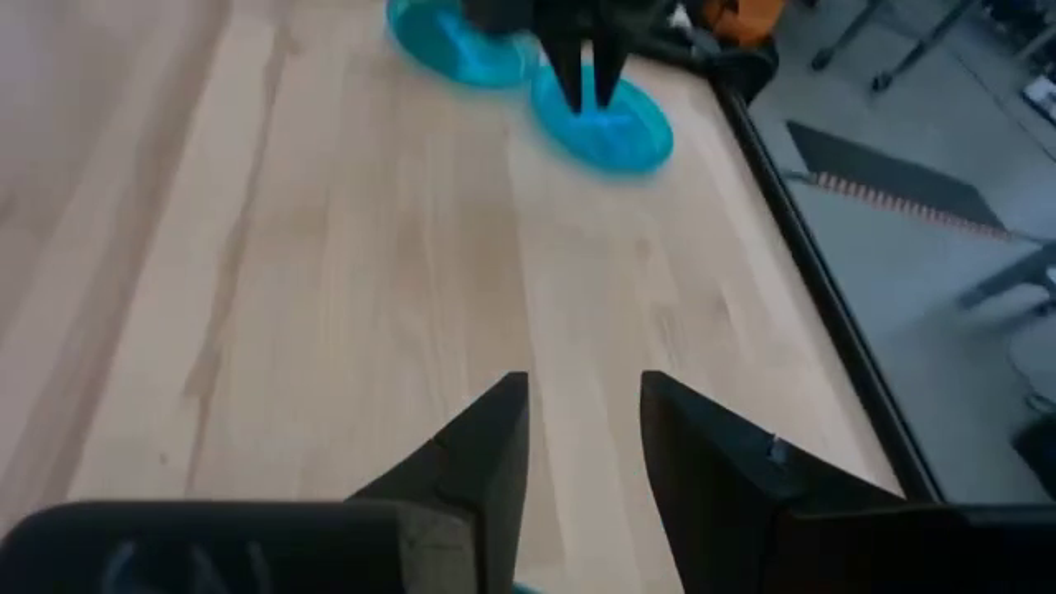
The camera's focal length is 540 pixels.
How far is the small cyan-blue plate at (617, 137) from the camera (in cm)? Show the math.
Actual size ≈ 15.5 cm
Edge pixels: (533, 80), (669, 156)
Size in the image = √((669 - 533)² + (156 - 80)²) = 156 px
Distance = focal length · actual size / size in the image = 540 · 15.5 / 156 = 53.7 cm
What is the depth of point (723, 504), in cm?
7.0
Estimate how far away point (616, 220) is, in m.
0.473
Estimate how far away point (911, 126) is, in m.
3.555
